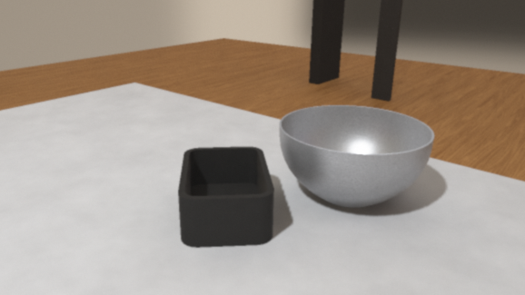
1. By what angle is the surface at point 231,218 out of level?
90 deg
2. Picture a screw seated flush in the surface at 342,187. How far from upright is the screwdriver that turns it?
66 deg
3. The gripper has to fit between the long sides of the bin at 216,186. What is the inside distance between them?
7.3 cm
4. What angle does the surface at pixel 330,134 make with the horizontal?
68 deg
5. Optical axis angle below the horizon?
22 deg
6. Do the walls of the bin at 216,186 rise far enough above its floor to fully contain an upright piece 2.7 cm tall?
Yes
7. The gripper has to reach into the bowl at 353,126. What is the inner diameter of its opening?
15.0 cm
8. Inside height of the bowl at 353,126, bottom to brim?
7.6 cm
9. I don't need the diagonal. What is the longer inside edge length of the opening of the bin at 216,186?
10.6 cm
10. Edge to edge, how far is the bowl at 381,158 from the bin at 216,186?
1.9 cm
